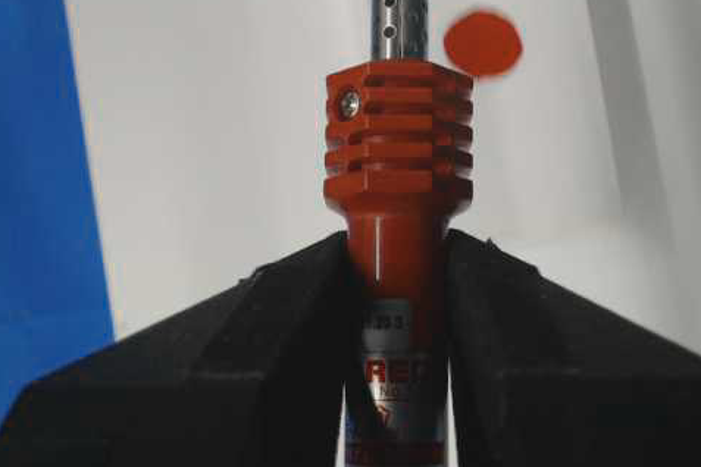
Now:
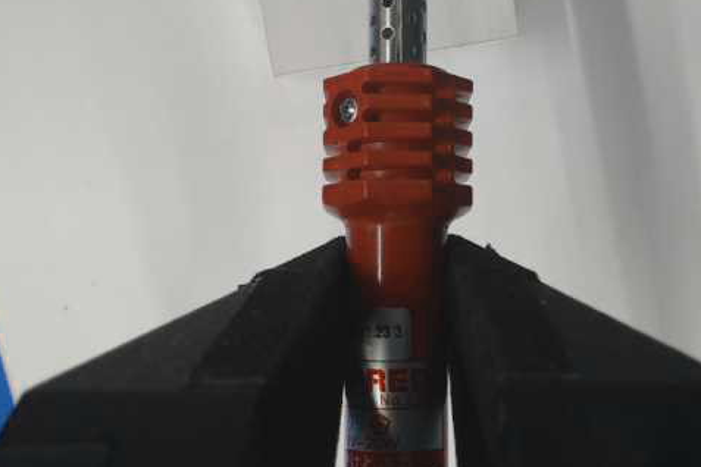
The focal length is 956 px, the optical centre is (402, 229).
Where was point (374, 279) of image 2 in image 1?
moved
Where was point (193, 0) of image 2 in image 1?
hidden
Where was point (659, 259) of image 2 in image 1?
out of view
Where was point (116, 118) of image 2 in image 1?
hidden
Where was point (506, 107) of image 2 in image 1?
[617, 289]
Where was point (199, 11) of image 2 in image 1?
hidden
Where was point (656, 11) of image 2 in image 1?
out of view
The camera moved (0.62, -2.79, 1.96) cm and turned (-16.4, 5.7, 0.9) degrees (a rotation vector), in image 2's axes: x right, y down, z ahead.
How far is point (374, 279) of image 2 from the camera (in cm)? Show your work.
Same point in image 1: it moved, so can't triangulate
Depth by eye ≈ 14.6 cm
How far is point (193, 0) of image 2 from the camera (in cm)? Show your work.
Same point in image 1: hidden, so can't triangulate
Depth by eye ≈ 22.5 cm
